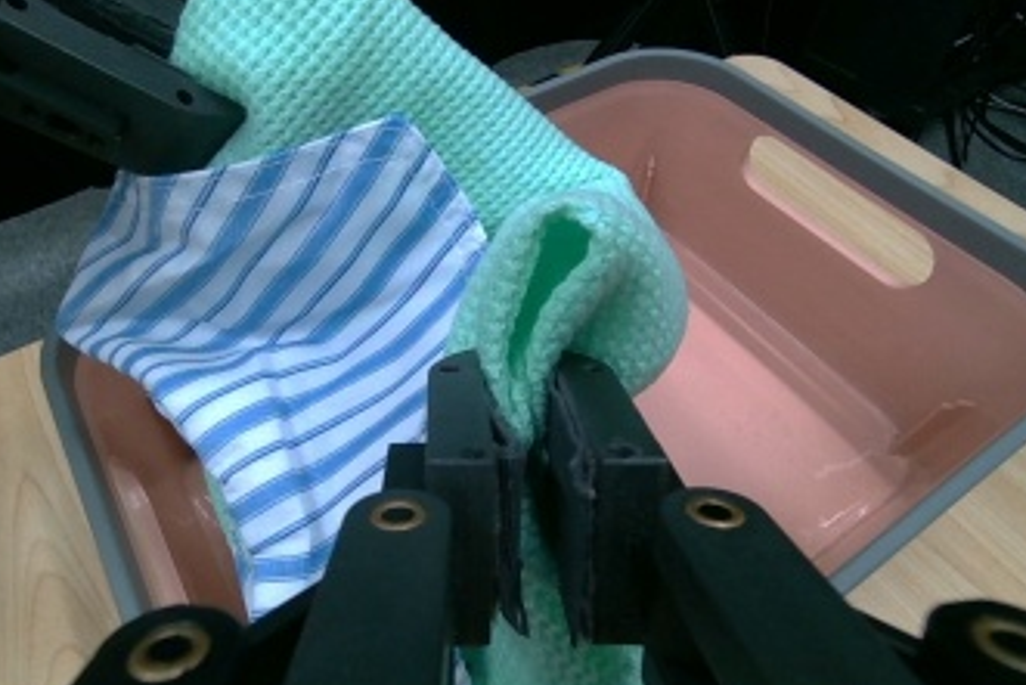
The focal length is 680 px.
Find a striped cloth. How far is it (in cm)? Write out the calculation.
Location: (265, 292)
Edges: (164, 414), (469, 206)
Apparent span = √((469 − 164)² + (414 − 206)²) = 369 px
Physical span ≈ 6.7 cm
Depth = focal length × physical span ÷ apparent span = 680 × 6.7 ÷ 369 = 12.3 cm
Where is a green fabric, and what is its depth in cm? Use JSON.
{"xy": [330, 57], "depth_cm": 12.1}
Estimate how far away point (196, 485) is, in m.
0.262
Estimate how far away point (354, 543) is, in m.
0.062
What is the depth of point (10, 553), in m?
0.252
